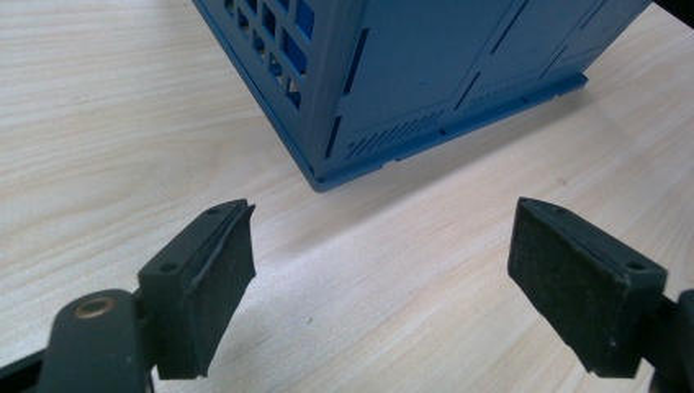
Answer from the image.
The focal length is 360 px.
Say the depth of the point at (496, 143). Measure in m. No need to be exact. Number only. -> 0.22
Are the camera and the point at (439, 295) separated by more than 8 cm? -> Yes.
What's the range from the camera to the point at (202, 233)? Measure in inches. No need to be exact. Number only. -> 3
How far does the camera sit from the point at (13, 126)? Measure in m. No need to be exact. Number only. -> 0.15
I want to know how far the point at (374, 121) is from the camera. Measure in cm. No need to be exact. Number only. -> 15
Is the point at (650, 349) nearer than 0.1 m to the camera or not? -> Yes.
